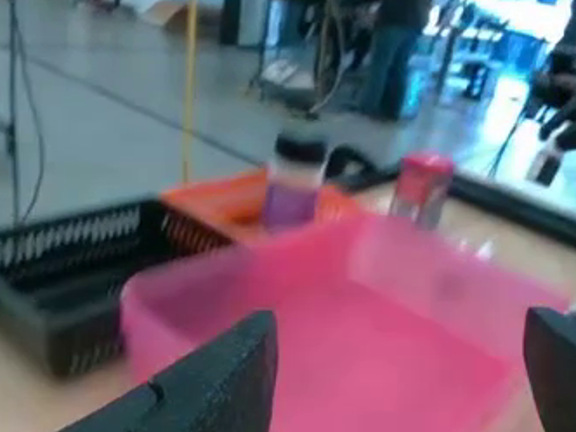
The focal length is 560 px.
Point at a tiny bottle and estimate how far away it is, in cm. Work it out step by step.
Location: (297, 163)
Edge pixels: (267, 181), (319, 188)
Size in the image = sqrt((319 - 267)^2 + (188 - 181)^2) = 52 px
Real size: about 4.4 cm
Depth = focal length * real size / size in the image = 560 * 4.4 / 52 = 47.4 cm
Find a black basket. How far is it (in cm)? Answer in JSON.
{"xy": [54, 266], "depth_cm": 38.9}
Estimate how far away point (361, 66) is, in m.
4.889
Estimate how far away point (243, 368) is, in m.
0.081
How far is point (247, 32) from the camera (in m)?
5.707
